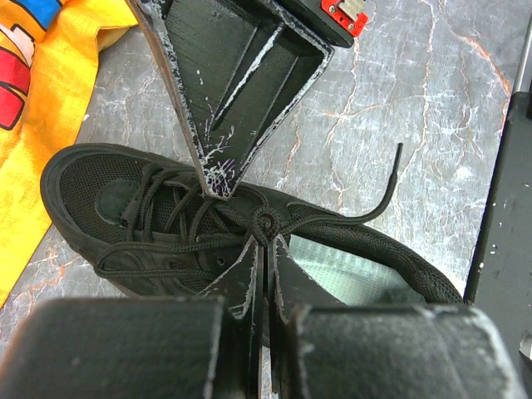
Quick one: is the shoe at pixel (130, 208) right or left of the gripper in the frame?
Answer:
left
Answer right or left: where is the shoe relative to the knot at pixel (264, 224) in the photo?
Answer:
left
